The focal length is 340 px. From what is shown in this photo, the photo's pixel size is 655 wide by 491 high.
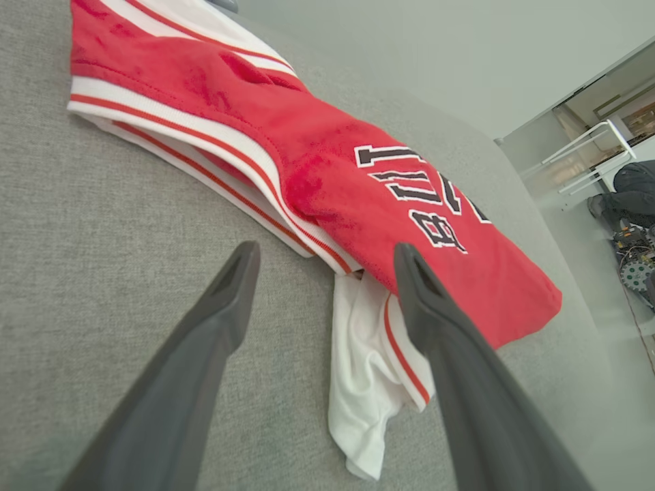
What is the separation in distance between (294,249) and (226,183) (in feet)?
0.180

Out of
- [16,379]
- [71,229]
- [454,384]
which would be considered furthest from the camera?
[71,229]

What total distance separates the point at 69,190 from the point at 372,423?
0.176 m

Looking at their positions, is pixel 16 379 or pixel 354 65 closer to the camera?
pixel 16 379

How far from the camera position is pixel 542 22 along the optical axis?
709mm

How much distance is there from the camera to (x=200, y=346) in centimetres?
6.7

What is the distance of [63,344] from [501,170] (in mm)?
610

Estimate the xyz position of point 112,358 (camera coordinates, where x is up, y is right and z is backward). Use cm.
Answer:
(-4.4, -8.3, -12.5)

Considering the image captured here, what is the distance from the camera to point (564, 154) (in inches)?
123.79

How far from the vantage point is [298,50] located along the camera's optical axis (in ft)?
1.085

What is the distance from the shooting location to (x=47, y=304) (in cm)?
11.8

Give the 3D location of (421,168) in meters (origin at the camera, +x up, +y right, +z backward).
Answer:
(0.052, 0.063, -0.224)

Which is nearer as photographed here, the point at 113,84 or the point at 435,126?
the point at 113,84

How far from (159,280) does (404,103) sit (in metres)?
0.392

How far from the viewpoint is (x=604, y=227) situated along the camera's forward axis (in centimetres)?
281.7

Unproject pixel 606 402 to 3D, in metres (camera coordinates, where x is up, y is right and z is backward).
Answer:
(-0.191, 0.339, -0.408)

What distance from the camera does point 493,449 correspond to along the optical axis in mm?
54

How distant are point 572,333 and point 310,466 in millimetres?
419

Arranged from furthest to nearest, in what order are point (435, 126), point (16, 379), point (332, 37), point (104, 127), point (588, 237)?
point (588, 237) > point (332, 37) > point (435, 126) > point (104, 127) > point (16, 379)

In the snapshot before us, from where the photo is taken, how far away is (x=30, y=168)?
131 millimetres

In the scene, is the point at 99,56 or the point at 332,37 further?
the point at 332,37

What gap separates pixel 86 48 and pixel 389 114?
11.80 inches

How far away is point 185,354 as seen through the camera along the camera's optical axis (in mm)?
65
